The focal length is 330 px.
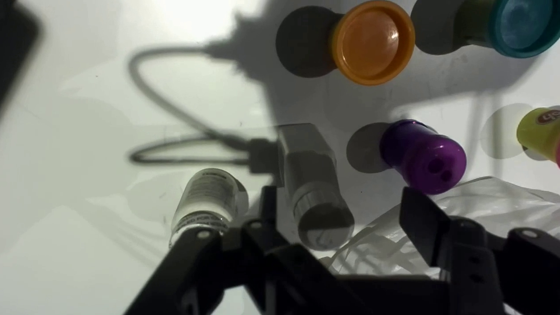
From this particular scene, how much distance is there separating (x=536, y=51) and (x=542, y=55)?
7.9cm

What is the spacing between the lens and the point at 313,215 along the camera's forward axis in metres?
0.17

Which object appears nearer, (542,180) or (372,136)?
(372,136)

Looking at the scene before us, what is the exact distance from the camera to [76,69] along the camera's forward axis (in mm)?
247

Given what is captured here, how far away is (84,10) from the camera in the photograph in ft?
0.76

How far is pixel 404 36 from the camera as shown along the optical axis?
0.20 m

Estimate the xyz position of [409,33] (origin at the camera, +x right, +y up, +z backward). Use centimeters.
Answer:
(8.0, 7.7, -20.2)

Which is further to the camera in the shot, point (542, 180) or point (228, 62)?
point (542, 180)

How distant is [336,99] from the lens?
0.888ft

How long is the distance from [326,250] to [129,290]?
242mm

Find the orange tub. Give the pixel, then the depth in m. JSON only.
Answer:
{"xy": [373, 43], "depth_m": 0.207}

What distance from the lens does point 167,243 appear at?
12.19 inches

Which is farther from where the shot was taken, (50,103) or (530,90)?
(530,90)

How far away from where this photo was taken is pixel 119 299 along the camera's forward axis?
0.33m

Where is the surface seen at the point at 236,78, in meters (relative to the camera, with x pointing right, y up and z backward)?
(-0.034, 0.062, -0.258)

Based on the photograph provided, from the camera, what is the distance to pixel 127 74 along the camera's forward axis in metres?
0.25

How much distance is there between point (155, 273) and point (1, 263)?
1.027ft

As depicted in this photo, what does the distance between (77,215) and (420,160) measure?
29.2 cm
